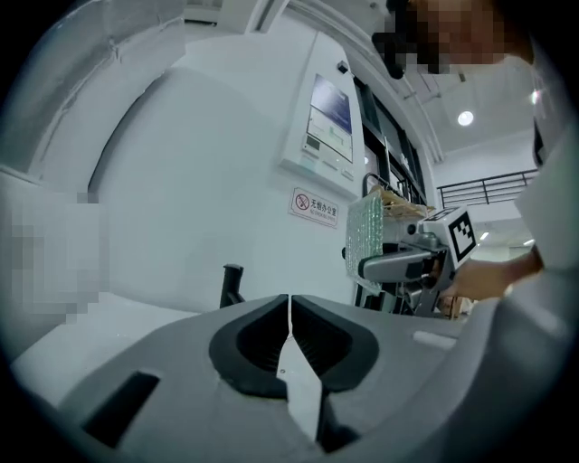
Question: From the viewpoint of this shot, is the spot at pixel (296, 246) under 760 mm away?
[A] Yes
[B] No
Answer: [A]

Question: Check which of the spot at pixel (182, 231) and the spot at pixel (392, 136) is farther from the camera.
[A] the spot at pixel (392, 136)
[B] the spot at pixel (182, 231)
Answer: [A]

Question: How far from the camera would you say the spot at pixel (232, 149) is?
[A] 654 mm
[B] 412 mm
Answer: [B]

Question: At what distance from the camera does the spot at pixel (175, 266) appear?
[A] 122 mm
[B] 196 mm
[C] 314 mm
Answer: [C]

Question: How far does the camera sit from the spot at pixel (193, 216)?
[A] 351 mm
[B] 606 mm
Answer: [A]

